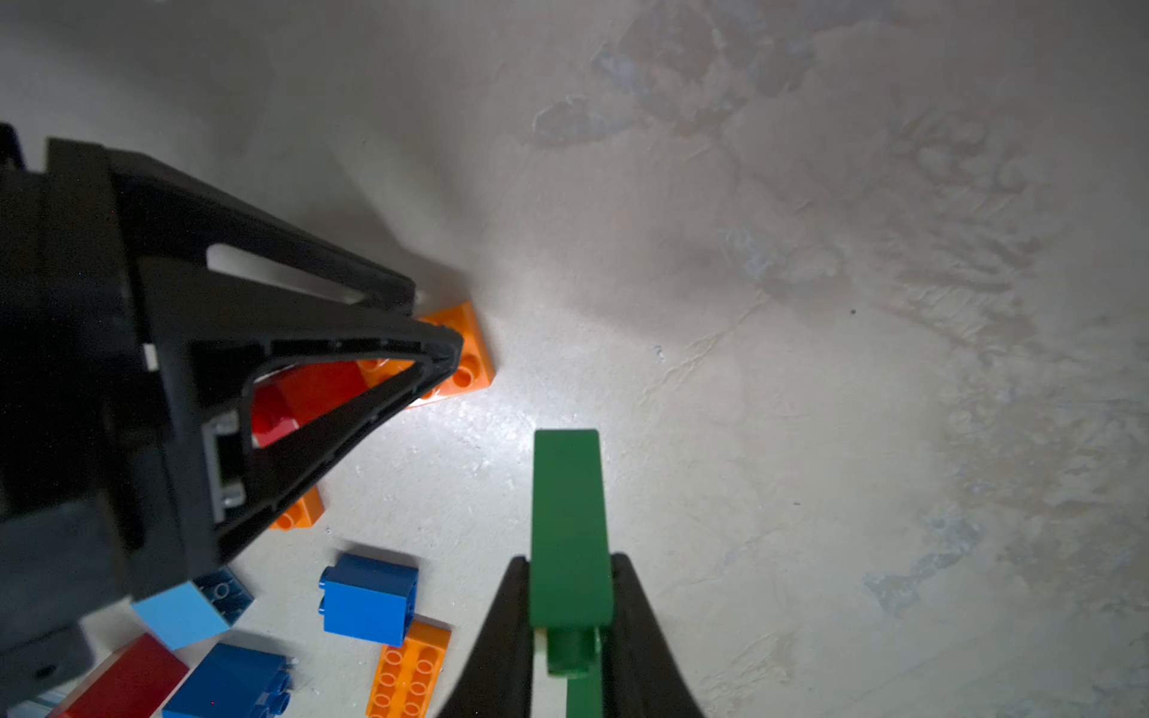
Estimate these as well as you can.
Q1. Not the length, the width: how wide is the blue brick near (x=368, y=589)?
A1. 4.2 cm

